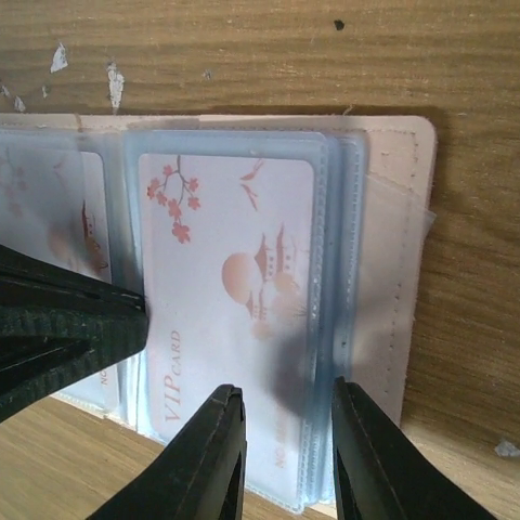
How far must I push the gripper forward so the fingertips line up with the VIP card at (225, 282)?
Close to 2.2 cm.
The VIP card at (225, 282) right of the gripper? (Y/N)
N
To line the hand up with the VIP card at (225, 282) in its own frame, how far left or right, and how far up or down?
Shift 1.6 cm left and 2.0 cm up.
